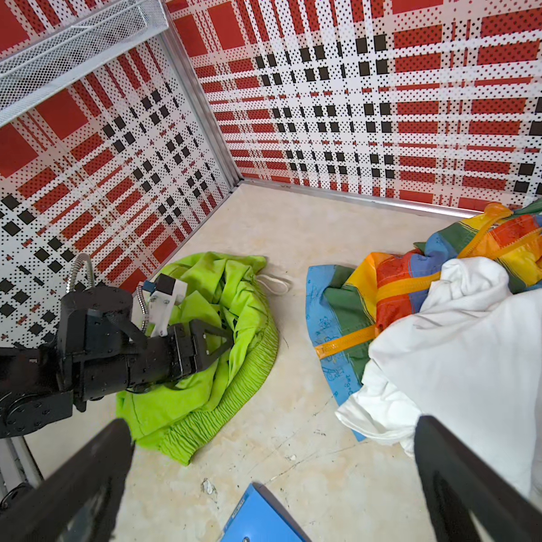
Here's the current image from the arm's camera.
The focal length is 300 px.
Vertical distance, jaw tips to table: 33.6 centimetres
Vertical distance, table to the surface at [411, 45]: 25.8 centimetres
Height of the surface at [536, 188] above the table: 3.2 centimetres
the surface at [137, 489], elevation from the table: 0.0 centimetres
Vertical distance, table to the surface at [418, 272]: 11.3 centimetres
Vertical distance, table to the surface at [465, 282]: 10.1 centimetres
